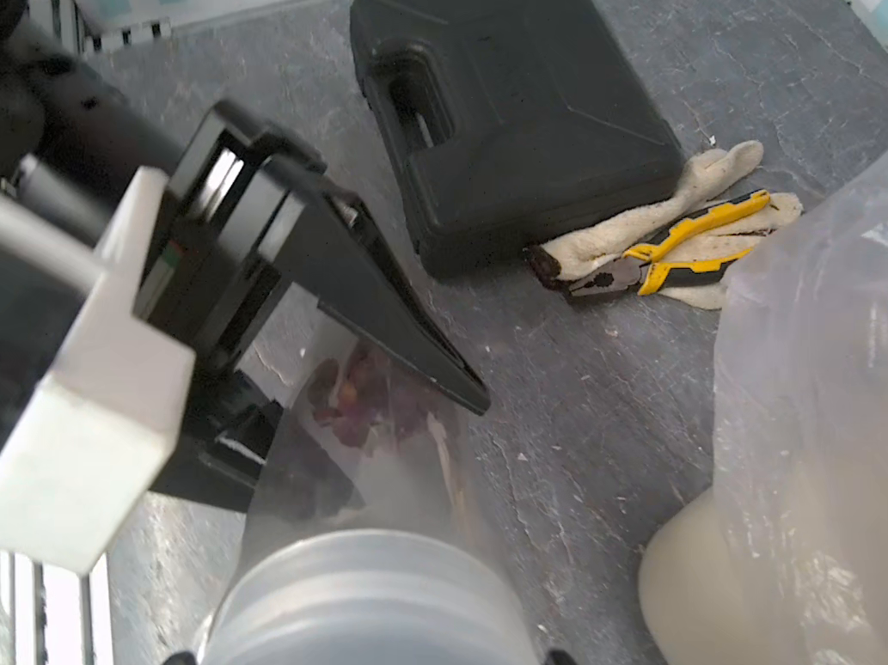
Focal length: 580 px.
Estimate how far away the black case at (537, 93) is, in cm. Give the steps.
Physical size ≈ 18.8 cm
Opposite edges: (386, 145), (628, 62)
Size in the image = √((628 − 386)² + (145 − 62)²) = 256 px
Depth = focal length × physical size / size in the image = 580 × 18.8 / 256 = 42.6 cm
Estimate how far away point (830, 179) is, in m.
0.463
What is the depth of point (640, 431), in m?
0.393
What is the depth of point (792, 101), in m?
0.493
